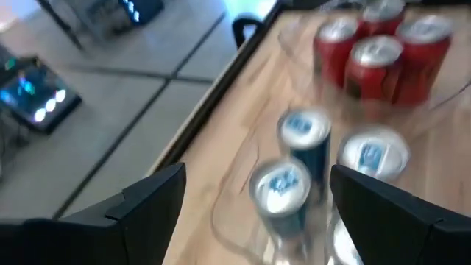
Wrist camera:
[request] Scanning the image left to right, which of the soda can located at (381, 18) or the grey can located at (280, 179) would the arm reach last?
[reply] the soda can
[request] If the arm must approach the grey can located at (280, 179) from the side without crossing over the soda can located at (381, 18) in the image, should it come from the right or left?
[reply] left
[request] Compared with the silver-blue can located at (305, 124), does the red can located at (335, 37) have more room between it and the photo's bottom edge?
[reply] yes
